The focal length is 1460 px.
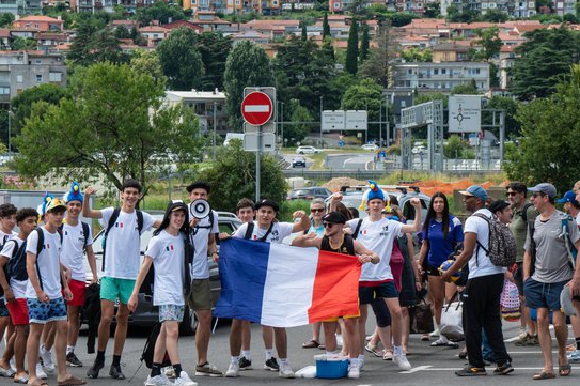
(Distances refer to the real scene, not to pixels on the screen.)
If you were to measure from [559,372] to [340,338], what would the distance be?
12.7 feet

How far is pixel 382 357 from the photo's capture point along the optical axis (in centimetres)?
1632

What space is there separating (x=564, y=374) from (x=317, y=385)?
2.40 m

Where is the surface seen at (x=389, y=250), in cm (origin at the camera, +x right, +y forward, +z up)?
(105, 1543, -61)

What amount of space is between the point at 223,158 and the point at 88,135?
18.4 m

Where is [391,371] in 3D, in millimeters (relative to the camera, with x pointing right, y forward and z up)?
(1054, 15170, -1853)

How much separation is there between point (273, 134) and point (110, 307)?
23.1 ft

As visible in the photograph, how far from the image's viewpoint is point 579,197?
15952 mm

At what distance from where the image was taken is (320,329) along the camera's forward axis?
1939cm

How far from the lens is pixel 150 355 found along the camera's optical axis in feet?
46.5

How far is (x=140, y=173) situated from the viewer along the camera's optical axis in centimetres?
6812

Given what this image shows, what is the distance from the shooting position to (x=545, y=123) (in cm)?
5576

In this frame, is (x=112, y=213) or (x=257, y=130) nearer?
(x=112, y=213)

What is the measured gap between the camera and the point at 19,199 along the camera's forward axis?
29.7 meters

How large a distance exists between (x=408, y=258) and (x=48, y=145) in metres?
53.0

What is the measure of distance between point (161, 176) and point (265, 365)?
183 ft

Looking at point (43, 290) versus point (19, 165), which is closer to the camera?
point (43, 290)

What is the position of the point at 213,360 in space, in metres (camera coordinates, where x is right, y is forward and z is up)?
(-0.85, 16.16, -1.85)

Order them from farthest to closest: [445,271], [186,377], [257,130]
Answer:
[257,130] > [445,271] > [186,377]

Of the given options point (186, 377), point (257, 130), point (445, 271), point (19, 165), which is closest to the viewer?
point (186, 377)

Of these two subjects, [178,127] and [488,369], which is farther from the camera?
[178,127]

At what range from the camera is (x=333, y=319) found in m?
14.7

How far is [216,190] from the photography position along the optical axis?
49.5 m
